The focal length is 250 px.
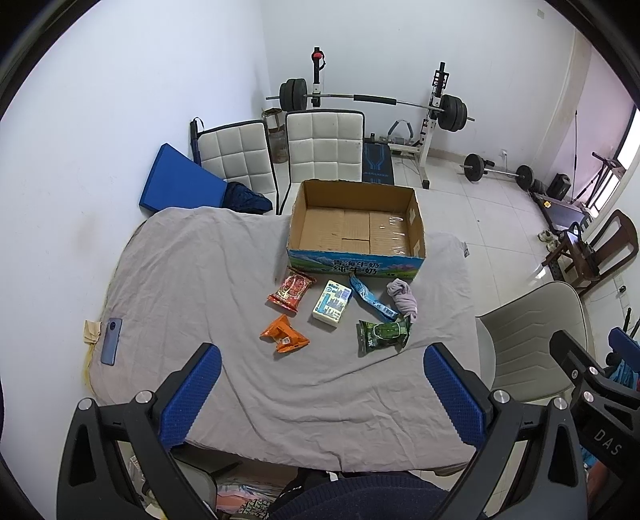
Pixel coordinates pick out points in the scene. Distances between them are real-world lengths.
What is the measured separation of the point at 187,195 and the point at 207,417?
75.8cm

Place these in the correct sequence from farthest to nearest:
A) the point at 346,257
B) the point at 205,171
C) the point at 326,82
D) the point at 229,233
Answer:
the point at 326,82, the point at 205,171, the point at 229,233, the point at 346,257

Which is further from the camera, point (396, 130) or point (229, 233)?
point (396, 130)

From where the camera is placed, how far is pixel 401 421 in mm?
377

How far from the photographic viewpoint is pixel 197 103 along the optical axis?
802 mm

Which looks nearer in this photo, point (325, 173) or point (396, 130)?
point (325, 173)

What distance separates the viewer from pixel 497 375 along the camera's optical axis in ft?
2.050

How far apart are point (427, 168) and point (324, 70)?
1159mm

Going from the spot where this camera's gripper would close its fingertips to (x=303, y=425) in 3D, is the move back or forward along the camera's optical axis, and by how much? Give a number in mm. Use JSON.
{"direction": "forward", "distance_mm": 249}

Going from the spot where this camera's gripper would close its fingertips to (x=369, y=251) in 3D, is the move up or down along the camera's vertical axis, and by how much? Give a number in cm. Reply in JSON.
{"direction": "up", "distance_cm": 7.8}

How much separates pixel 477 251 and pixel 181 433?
5.538 ft

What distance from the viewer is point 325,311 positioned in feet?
1.553

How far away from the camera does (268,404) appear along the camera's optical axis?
0.401m

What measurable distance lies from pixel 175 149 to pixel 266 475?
4.406 feet

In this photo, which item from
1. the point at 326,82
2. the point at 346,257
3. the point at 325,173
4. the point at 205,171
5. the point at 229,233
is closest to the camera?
the point at 346,257

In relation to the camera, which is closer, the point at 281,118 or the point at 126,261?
the point at 126,261

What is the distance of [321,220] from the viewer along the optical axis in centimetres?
63.6

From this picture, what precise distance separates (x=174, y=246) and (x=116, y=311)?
251 millimetres

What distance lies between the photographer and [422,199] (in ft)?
5.293

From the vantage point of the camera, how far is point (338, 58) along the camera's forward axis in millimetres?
1288

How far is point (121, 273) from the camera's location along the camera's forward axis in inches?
20.94

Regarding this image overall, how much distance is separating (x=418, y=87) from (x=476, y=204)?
3.347ft

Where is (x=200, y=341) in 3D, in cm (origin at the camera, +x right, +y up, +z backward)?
(-26.0, -15.6, -46.2)

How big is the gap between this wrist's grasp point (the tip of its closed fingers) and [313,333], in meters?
0.363

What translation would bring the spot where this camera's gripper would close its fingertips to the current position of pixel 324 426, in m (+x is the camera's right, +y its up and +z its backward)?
(0.004, -0.250, -0.248)

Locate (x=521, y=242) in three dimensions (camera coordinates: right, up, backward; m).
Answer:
(1.529, 0.201, -1.421)

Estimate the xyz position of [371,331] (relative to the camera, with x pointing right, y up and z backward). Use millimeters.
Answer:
(94, -121, -460)
